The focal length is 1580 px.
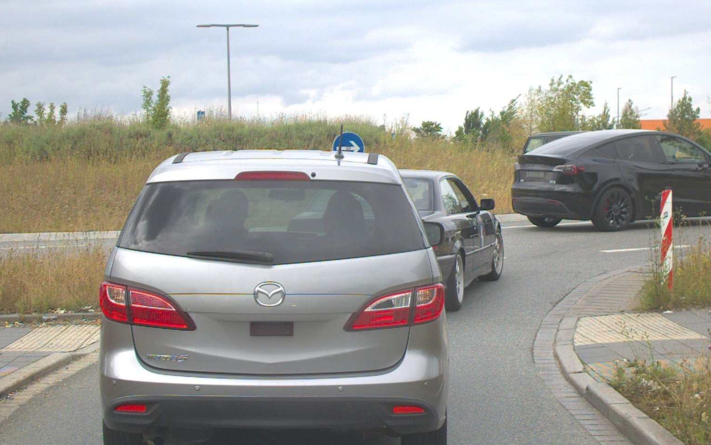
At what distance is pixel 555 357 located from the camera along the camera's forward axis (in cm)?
1234

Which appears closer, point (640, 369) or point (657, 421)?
point (657, 421)

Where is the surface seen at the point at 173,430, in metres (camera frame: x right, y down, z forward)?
(-0.84, 0.95, 7.28)

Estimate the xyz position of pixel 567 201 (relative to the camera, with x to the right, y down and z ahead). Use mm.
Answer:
(3283, -321, 24486)

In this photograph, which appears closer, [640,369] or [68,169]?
[640,369]

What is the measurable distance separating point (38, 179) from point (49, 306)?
54.5ft

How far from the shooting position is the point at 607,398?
9.85 m

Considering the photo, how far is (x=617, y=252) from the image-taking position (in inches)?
843

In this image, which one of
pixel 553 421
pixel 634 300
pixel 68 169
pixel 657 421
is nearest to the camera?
pixel 657 421

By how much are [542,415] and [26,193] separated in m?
22.0

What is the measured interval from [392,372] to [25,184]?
24685mm

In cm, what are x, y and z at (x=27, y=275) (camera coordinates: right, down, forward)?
(-328, 53, 1577)

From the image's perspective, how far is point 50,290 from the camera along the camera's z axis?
1506 centimetres

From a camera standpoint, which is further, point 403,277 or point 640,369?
point 640,369

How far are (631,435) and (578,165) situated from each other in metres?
15.8

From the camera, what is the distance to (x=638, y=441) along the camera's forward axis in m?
8.74

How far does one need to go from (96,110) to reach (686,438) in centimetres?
3352

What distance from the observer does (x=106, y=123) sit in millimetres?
34287

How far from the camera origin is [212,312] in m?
7.25

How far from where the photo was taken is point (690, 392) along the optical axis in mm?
9235

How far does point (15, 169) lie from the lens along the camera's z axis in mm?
32808

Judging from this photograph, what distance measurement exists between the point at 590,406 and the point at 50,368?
3855 mm

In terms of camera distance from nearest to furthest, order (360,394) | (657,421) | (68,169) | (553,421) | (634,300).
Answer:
(360,394) → (657,421) → (553,421) → (634,300) → (68,169)
